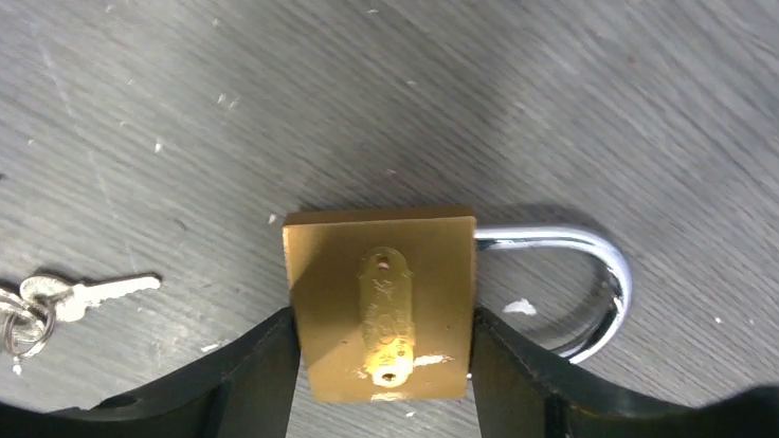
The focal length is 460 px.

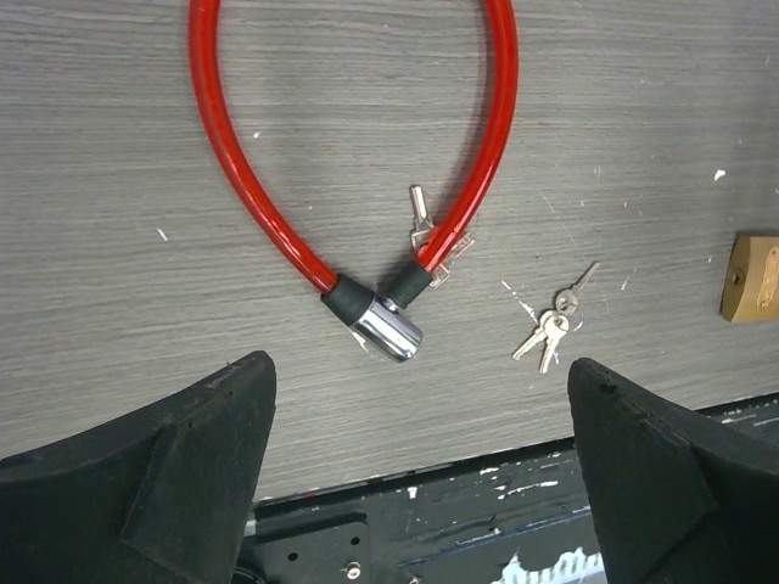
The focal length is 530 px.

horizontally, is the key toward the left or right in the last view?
right
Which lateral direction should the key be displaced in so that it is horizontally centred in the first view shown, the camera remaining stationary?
right
